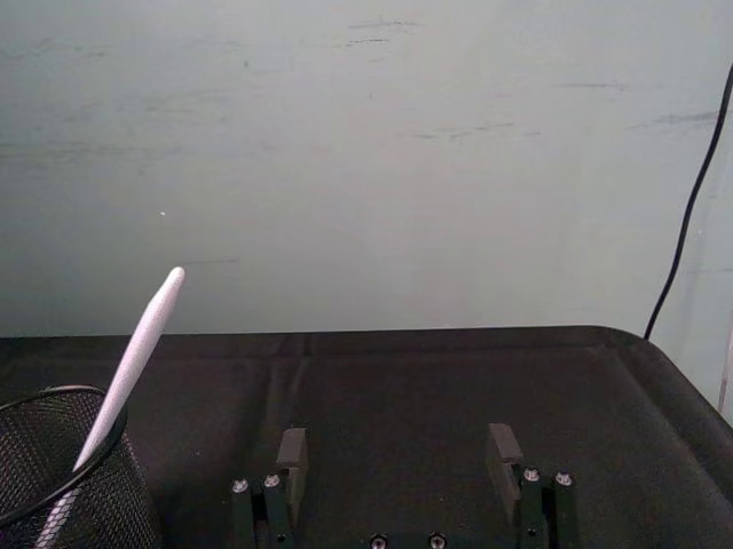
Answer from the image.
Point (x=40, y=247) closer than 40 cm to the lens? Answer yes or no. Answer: no
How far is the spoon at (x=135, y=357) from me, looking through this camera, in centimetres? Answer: 19.4
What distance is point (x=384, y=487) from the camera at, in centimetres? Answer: 29.6
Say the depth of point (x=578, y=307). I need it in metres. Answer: 0.768
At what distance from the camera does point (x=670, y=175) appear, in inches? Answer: 26.0
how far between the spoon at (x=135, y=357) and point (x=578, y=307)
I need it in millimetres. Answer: 738
